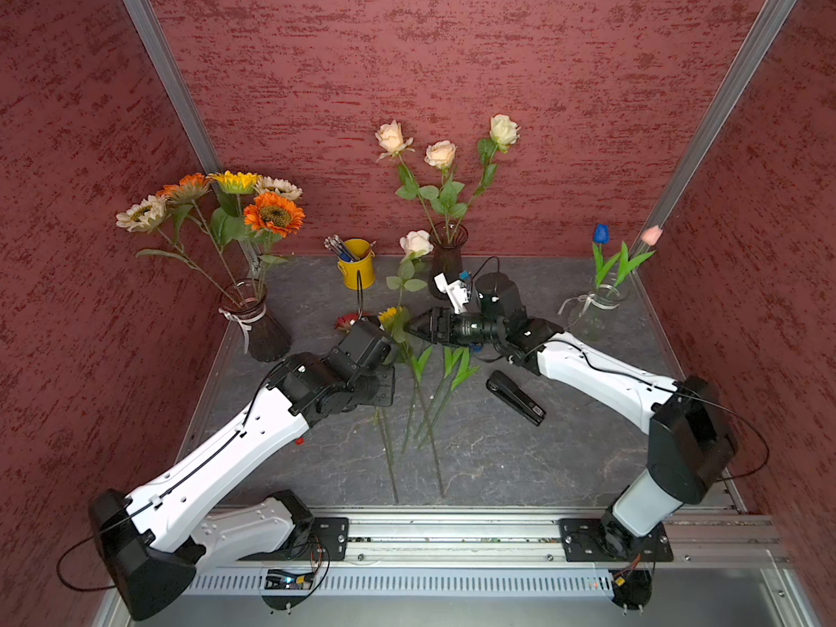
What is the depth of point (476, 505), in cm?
80.4
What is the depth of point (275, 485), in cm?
81.5
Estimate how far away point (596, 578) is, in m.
0.72
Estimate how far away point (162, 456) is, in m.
0.86
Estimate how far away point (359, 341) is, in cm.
54.4
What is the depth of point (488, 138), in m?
0.93
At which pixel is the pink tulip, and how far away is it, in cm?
(628, 262), 92.0 cm
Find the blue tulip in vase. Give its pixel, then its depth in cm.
(601, 231), 88.3 cm
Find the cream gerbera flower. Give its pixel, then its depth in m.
(266, 184), 0.798 m
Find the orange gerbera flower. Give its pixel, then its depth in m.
(191, 187), 0.746 m
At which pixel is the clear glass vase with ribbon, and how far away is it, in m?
(595, 304), 0.954 m
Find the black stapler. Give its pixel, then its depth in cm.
(498, 383), 91.9 cm
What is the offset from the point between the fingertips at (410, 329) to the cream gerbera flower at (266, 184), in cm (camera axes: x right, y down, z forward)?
-29.1, -29.1, 1.6
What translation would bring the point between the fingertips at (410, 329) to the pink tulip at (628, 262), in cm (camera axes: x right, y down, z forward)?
49.9, -14.3, 13.7
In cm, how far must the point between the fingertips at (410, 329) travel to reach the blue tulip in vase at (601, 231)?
47.8
